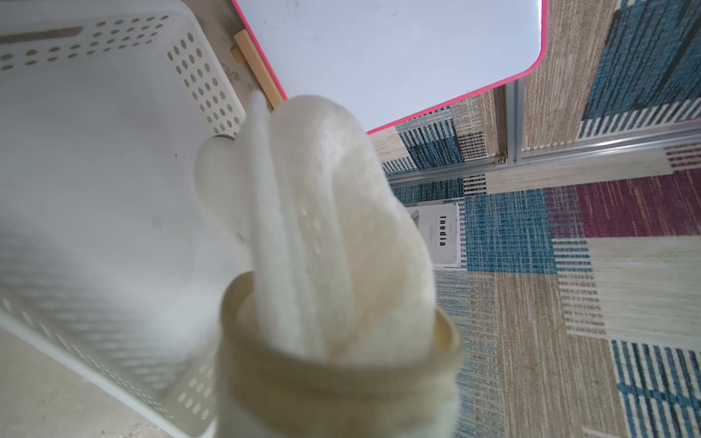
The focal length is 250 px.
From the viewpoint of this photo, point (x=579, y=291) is fifty-five centimetres away.
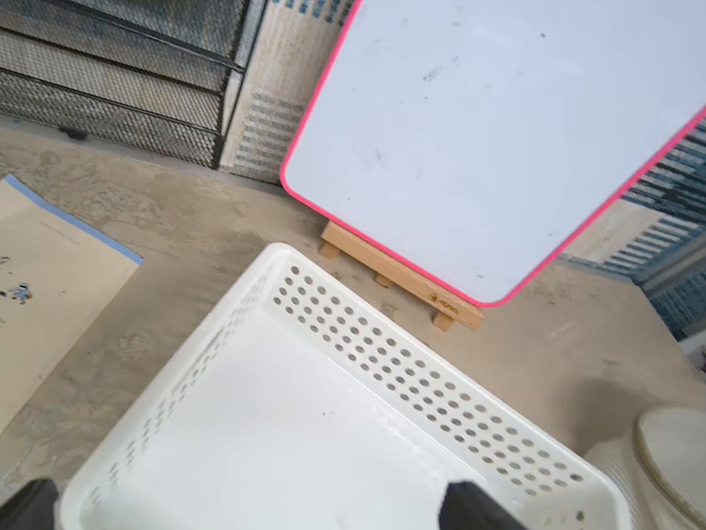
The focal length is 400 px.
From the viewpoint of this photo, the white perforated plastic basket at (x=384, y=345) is thirty-six centimetres away.
